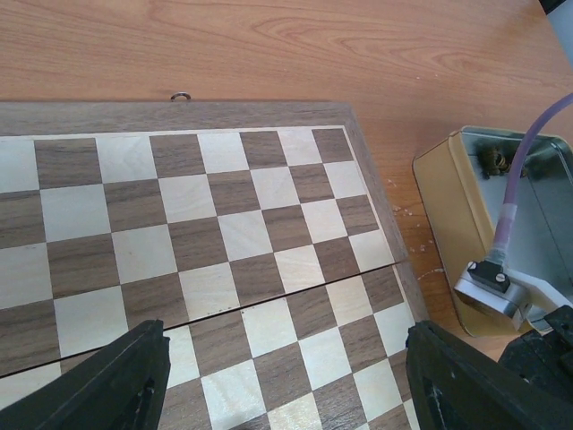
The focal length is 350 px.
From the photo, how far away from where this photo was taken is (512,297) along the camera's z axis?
0.725 feet

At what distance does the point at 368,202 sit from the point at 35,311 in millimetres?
223

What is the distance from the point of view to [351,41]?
1.235 feet

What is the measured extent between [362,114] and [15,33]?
0.281 meters

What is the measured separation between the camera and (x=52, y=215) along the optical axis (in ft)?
0.603

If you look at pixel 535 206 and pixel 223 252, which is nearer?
pixel 223 252

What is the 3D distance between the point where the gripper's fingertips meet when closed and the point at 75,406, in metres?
0.053

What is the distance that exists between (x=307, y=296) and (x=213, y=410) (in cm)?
8.5

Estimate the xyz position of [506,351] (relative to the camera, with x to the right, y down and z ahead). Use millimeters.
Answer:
(127, 77, 197)

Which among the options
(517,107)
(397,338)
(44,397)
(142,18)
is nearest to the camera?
(44,397)

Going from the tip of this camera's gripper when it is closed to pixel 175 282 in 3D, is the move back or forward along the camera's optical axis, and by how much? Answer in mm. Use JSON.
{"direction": "forward", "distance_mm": 102}

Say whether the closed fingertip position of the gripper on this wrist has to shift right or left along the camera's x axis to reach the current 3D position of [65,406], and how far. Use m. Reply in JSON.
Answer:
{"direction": "left", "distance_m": 0.035}

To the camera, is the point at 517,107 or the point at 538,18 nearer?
the point at 517,107

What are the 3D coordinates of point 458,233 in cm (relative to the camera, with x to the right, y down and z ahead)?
(14.6, 1.4, 29.0)

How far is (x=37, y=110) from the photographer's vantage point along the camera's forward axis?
0.199 m

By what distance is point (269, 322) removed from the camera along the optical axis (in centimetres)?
21.1

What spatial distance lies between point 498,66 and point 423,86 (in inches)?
7.17

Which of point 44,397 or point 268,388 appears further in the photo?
point 268,388

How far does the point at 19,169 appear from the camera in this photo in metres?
0.185

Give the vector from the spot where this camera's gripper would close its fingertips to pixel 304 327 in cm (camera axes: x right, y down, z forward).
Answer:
(1.2, 3.5, 12.5)

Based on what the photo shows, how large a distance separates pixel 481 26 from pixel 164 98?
0.498 m

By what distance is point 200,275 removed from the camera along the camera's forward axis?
8.04 inches

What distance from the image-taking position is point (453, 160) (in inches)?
11.70

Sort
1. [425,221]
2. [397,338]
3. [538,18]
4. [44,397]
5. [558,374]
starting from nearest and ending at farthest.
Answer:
[44,397], [558,374], [397,338], [425,221], [538,18]

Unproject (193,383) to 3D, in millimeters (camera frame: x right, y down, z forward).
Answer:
(-47, 89, 184)

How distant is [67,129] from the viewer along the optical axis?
0.202 metres

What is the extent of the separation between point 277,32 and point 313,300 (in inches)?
10.09
